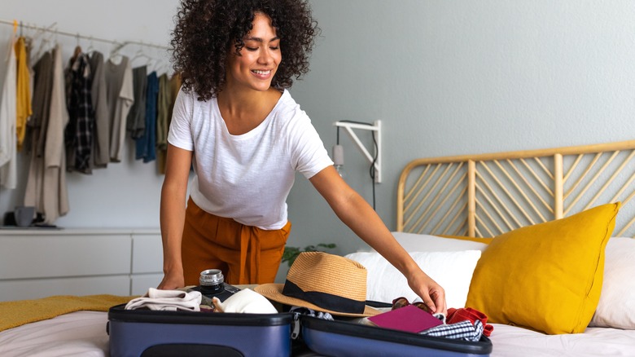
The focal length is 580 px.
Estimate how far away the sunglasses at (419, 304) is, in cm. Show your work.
Edges: (391, 307), (431, 310)
Real size ≈ 8.7 cm
Apparent size = √((431 - 391)² + (310 - 307)²) = 40 px
Distance from the camera = focal length · real size / apparent size = 580 · 8.7 / 40 = 126.2 cm
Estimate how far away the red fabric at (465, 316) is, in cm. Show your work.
Edges: (447, 312), (493, 327)
Real size ≈ 10.1 cm
Apparent size = √((493 - 447)² + (327 - 312)²) = 48 px
Distance from the camera = focal length · real size / apparent size = 580 · 10.1 / 48 = 122.0 cm
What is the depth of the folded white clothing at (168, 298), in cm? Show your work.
Edges: (127, 303), (201, 305)
Real size ≈ 12.7 cm
Apparent size = √((201 - 127)² + (305 - 303)²) = 74 px
Distance from the camera = focal length · real size / apparent size = 580 · 12.7 / 74 = 99.5 cm
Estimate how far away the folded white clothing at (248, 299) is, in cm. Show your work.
Edges: (212, 302), (272, 304)
Real size ≈ 10.3 cm
Apparent size = √((272 - 212)² + (304 - 302)²) = 60 px
Distance from the camera = focal length · real size / apparent size = 580 · 10.3 / 60 = 99.6 cm
